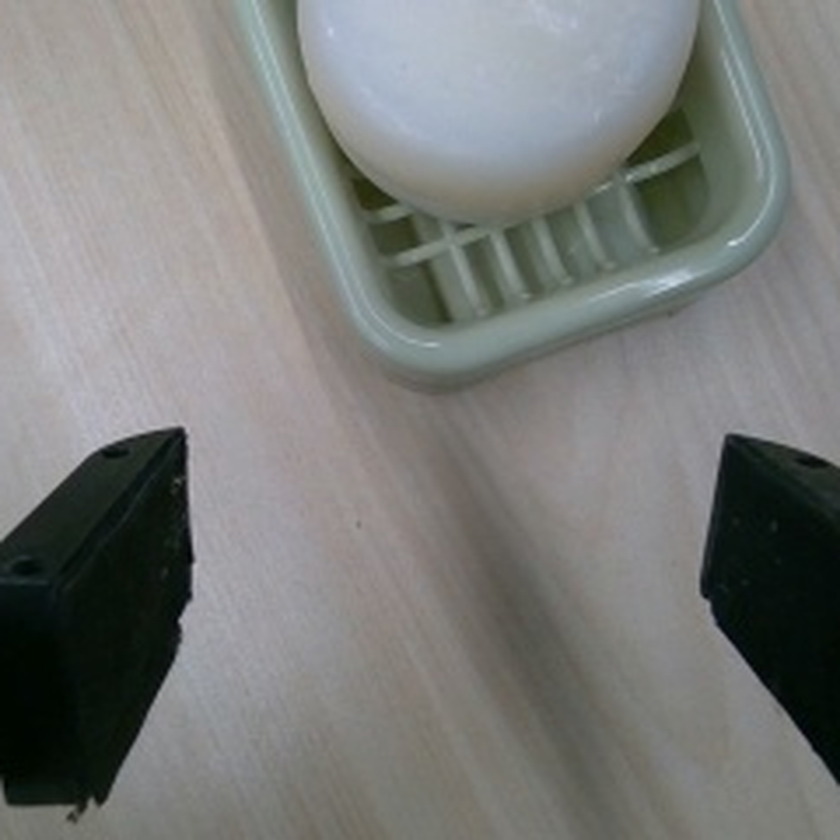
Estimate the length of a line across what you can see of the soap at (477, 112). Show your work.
True size ≈ 5.5 cm
Opposite edges: (323, 112), (663, 112)
Apparent size = 663 - 323 = 340 px
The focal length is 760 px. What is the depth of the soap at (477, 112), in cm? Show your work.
Distance = focal length × true size / apparent size = 760 × 5.5 / 340 = 12.3 cm
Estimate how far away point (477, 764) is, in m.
0.169
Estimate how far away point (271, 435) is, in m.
0.173
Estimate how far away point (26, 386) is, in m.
0.177
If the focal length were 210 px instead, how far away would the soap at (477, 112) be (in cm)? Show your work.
Distance = focal length × true size / apparent size = 210 × 5.5 / 340 = 3.4 cm
